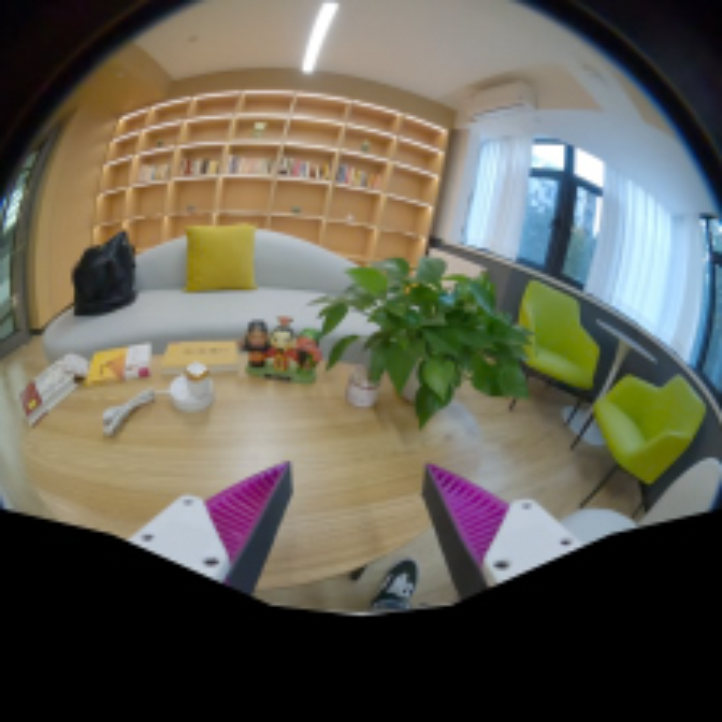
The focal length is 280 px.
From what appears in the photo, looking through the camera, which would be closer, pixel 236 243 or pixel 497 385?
pixel 497 385

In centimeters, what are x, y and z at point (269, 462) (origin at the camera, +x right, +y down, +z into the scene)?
(-15.4, 17.2, 43.3)

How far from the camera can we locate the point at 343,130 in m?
2.083

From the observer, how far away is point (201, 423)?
46.7cm

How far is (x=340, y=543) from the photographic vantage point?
0.328 meters

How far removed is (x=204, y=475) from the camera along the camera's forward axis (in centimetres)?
37.1

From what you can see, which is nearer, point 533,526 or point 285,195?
point 533,526

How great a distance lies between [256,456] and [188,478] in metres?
0.129

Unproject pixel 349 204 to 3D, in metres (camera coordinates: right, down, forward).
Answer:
(-0.126, -1.678, 2.725)

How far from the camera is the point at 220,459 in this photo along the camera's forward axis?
41.0 centimetres

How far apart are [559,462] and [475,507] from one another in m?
1.642

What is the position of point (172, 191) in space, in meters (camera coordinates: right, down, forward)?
(-1.885, -1.677, 1.919)

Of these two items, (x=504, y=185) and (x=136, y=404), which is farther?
(x=504, y=185)

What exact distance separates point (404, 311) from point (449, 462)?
30.5 cm

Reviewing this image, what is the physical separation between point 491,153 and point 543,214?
0.942 meters

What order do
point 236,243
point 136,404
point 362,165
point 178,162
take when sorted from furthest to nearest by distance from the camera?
point 362,165
point 178,162
point 236,243
point 136,404

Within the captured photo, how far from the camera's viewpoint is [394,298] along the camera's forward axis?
0.518 meters

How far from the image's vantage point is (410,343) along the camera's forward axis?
497mm

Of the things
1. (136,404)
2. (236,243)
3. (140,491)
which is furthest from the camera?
(236,243)

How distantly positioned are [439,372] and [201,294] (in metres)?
1.262

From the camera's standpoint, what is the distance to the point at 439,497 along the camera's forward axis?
0.383ft

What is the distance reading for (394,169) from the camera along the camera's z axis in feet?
8.604

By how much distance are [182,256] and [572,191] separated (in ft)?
10.626
